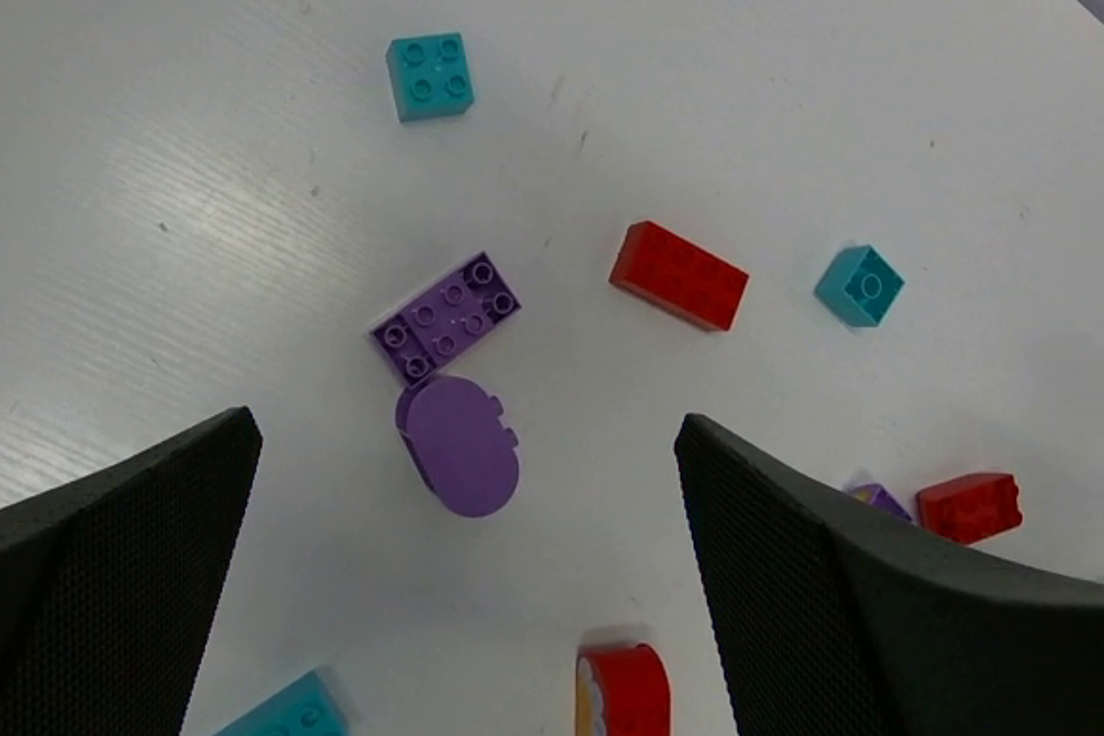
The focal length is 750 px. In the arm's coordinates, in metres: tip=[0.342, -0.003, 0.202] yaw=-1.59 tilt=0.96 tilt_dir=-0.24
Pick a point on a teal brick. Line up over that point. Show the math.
Teal brick: pixel (861, 286)
Where the gripper would land: (352, 389)
Gap right in the picture ≈ 0.261 m
Gap up in the picture ≈ 0.056 m
Picture right, in the arm's axes = (cos(yaw), sin(yaw)) = (cos(-1.59), sin(-1.59)) = (-0.019, -1.000)
Picture up, in the arm's axes = (-sin(yaw), cos(yaw)) = (1.000, -0.019)
Move = gap right × picture right + gap up × picture up = 0.261 × (-0.019, -1.000) + 0.056 × (1.000, -0.019) = (0.051, -0.262) m
New position = tip + move = (0.342, -0.003) + (0.051, -0.262) = (0.393, -0.265) m
Distance to move = √(0.051² + (-0.262)²) = 0.267 m
Lined up to begin with (within 0.02 m)? 0.267 ≥ 0.02, so no
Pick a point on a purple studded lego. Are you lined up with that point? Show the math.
Purple studded lego: pixel (472, 299)
Where the gripper would land: (352, 389)
Gap right in the picture ≈ 0.049 m
Gap up in the picture ≈ 0.041 m
Picture right, in the arm's axes = (cos(yaw), sin(yaw)) = (cos(-1.59), sin(-1.59)) = (-0.019, -1.000)
Picture up, in the arm's axes = (-sin(yaw), cos(yaw)) = (1.000, -0.019)
Move = gap right × picture right + gap up × picture up = 0.049 × (-0.019, -1.000) + 0.041 × (1.000, -0.019) = (0.040, -0.050) m
New position = tip + move = (0.342, -0.003) + (0.040, -0.050) = (0.382, -0.053) m
Distance to move = √(0.040² + (-0.050)²) = 0.064 m
Lined up (within 0.02 m)? 0.064 ≥ 0.02, so no
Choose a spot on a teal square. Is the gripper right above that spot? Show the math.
Teal square: pixel (430, 77)
Where the gripper would land: (352, 389)
Gap right in the picture ≈ 0.027 m
Gap up in the picture ≈ 0.137 m
Picture right, in the arm's axes = (cos(yaw), sin(yaw)) = (cos(-1.59), sin(-1.59)) = (-0.019, -1.000)
Picture up, in the arm's axes = (-sin(yaw), cos(yaw)) = (1.000, -0.019)
Move = gap right × picture right + gap up × picture up = 0.027 × (-0.019, -1.000) + 0.137 × (1.000, -0.019) = (0.136, -0.030) m
New position = tip + move = (0.342, -0.003) + (0.136, -0.030) = (0.478, -0.033) m
Distance to move = √(0.136² + (-0.030)²) = 0.139 m
Lined up (within 0.02 m)? 0.139 ≥ 0.02, so no
